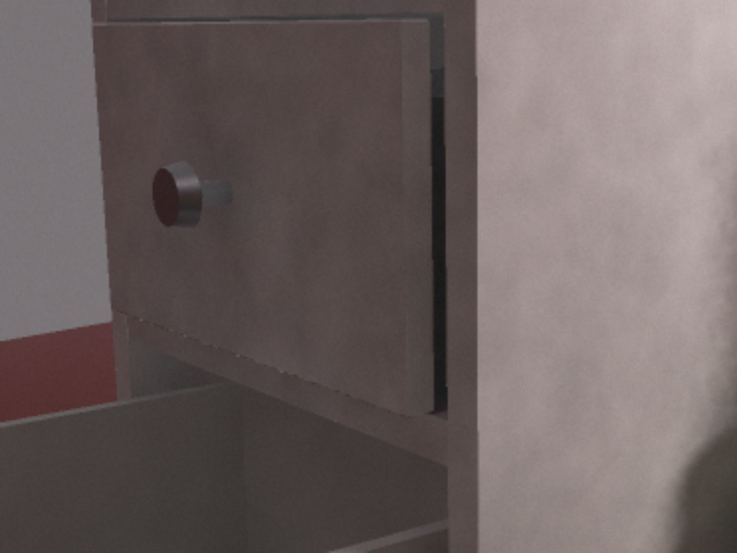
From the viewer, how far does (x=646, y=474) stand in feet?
1.710

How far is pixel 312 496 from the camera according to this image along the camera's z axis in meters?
0.674

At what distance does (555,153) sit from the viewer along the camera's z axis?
47.0 centimetres

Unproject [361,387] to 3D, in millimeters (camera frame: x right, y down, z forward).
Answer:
(-3, 41, 504)

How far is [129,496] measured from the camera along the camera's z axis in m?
0.693

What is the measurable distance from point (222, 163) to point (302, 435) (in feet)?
0.542

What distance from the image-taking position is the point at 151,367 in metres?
0.711

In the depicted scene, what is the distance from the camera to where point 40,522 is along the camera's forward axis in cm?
66.7

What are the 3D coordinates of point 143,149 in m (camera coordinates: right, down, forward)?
(-0.102, -0.058, 0.631)

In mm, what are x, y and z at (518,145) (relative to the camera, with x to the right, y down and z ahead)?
(51, -44, 460)

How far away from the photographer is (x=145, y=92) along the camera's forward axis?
0.622 metres

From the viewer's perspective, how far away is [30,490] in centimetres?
66.2

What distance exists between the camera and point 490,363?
18.37 inches
